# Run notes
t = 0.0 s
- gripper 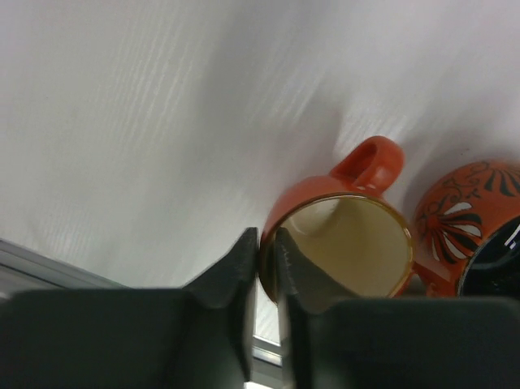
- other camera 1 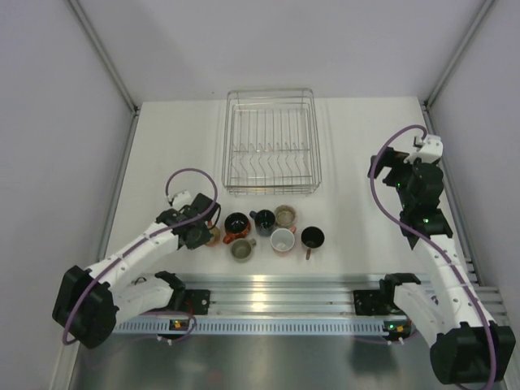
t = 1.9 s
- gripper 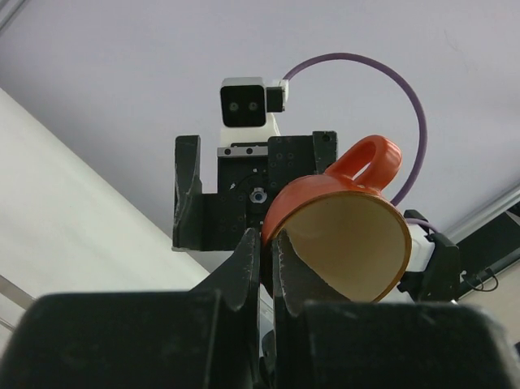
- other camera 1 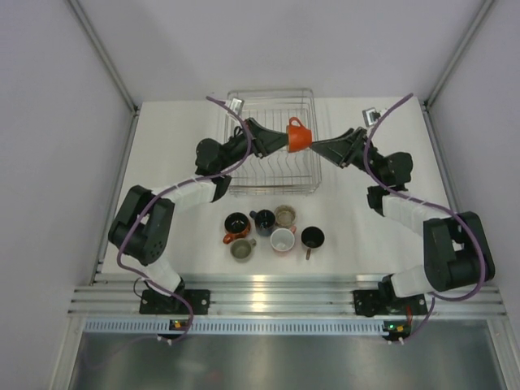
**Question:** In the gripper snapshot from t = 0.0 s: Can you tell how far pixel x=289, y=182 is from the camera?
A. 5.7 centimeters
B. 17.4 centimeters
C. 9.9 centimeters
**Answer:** B

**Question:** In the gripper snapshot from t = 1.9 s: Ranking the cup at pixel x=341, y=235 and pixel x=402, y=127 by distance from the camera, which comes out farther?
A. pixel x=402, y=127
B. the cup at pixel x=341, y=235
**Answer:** A

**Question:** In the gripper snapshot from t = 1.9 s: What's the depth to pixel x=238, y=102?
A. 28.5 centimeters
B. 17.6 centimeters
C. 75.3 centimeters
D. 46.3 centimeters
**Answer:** A

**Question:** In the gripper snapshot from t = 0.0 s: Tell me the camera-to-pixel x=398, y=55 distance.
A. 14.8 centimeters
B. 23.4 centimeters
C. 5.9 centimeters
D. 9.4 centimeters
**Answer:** A

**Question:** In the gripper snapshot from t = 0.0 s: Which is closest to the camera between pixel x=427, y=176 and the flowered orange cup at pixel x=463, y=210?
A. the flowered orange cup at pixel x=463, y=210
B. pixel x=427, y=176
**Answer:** A

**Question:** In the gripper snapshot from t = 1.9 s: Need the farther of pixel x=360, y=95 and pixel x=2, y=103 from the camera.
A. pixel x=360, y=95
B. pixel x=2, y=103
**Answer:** A

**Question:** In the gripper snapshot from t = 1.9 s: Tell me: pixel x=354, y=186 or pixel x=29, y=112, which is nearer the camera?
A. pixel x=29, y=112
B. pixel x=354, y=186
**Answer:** B

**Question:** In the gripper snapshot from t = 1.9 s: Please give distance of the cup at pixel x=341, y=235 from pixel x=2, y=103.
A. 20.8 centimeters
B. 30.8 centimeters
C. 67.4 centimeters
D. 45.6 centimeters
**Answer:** C

